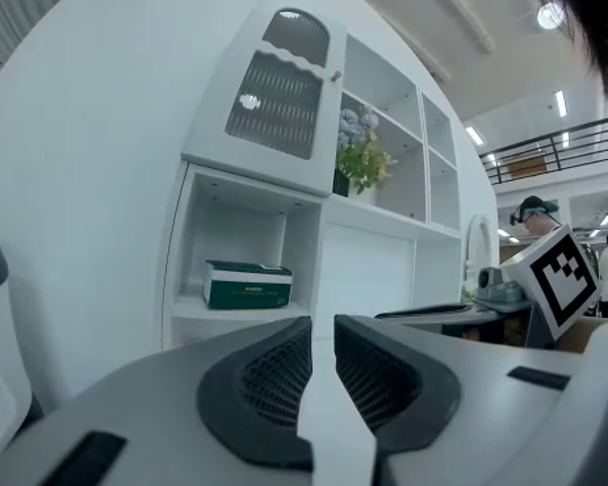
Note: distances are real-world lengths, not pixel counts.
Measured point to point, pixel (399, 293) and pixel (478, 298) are 777 mm apart.
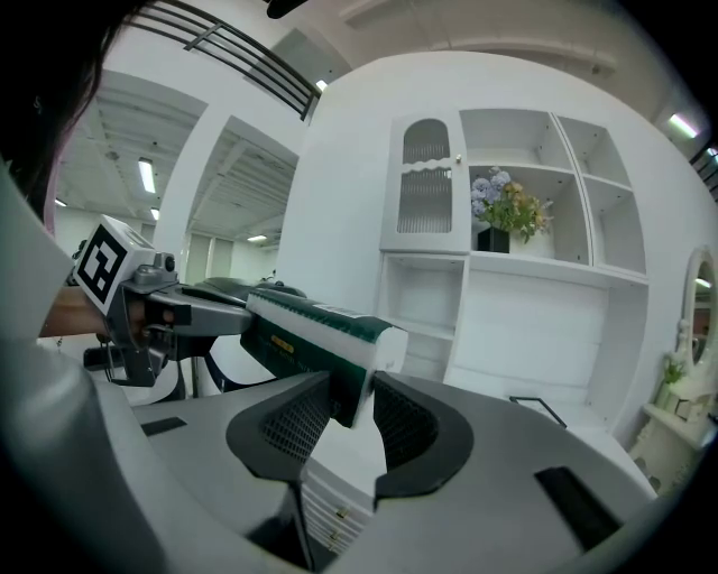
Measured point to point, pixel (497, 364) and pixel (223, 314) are 868 mm apart.
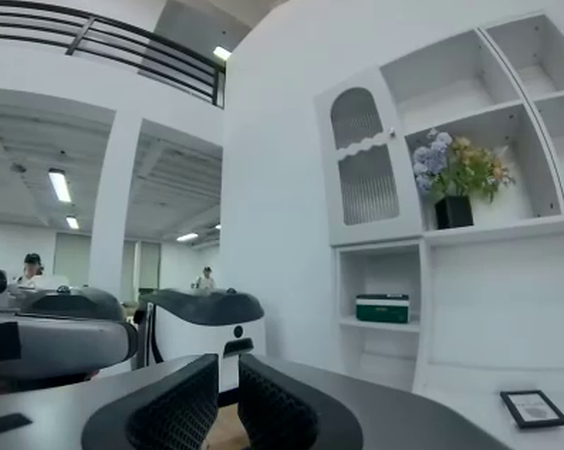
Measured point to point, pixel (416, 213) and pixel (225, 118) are 1997 mm apart.
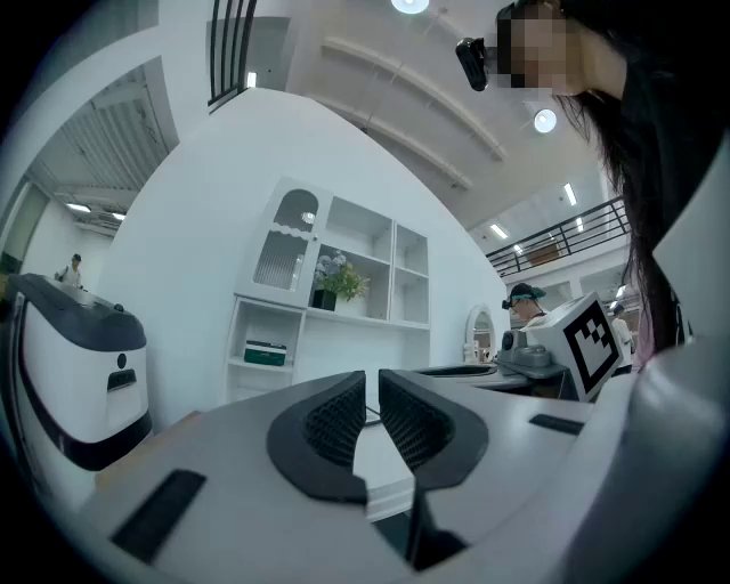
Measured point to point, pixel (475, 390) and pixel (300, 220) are 874 mm apart.
